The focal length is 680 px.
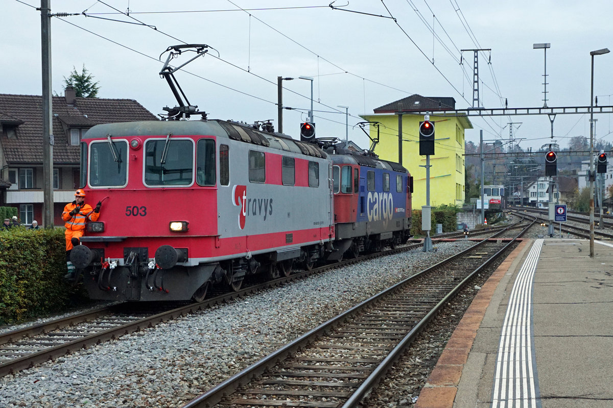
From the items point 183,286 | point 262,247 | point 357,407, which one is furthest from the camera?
point 262,247

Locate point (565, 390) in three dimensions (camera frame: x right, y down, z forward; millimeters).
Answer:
(2278, 1644, 5984)

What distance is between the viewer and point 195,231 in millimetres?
11359

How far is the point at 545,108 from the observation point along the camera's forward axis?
108 ft

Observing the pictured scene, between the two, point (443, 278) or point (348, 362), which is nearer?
point (348, 362)

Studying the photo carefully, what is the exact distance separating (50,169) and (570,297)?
990 cm

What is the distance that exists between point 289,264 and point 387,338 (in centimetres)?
741

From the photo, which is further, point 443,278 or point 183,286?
point 443,278

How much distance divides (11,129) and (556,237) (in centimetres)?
3055

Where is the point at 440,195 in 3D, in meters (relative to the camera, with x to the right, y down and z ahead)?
(12.42, -0.83, 63.19)

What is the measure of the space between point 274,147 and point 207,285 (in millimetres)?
3666

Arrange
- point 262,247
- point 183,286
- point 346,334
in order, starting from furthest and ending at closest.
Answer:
point 262,247 → point 183,286 → point 346,334

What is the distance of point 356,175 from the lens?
68.3 ft

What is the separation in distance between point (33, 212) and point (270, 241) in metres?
27.9

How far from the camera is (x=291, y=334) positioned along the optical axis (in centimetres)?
980

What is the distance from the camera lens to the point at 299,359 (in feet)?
26.5

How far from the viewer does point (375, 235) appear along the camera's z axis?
2380 cm

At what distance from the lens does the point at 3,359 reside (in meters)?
8.06

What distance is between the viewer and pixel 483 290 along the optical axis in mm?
13570

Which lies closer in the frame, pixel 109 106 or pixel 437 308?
pixel 437 308

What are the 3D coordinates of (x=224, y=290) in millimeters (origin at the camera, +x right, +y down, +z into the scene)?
(-1702, 1808, 14109)

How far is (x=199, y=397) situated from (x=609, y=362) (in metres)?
4.11

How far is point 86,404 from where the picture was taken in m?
6.25
